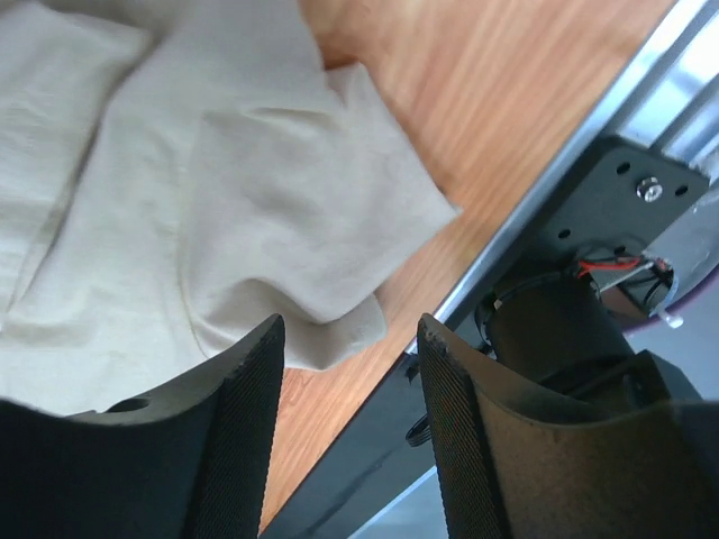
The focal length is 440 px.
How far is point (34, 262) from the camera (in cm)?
19.8
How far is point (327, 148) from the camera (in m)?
0.178
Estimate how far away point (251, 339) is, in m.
0.121
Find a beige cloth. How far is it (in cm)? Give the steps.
Position in the image: (253, 185)
Edge pixels: (84, 169), (377, 301)
Size in pixels = √((377 - 84)² + (301 - 169)²) = 321 px
Actual size ≈ 14.7 cm
Distance = focal length × actual size / size in pixels = 440 × 14.7 / 321 = 20.1 cm
